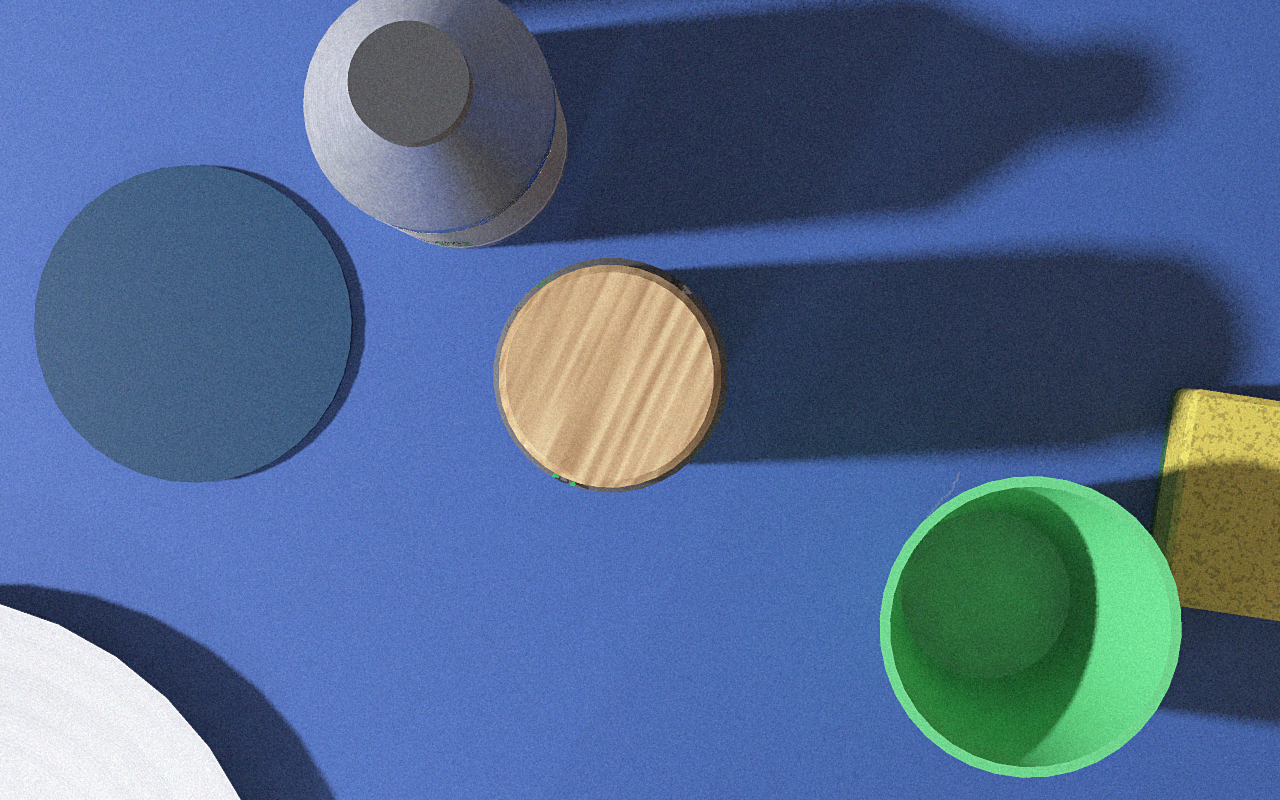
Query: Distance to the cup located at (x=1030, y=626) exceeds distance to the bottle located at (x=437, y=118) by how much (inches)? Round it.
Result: Around 7 in
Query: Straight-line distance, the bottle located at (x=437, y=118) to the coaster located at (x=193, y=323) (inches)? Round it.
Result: Around 8 in
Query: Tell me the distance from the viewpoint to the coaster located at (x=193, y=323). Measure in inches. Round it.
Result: Around 29 in
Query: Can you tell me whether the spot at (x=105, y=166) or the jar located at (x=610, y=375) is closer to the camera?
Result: The jar located at (x=610, y=375)
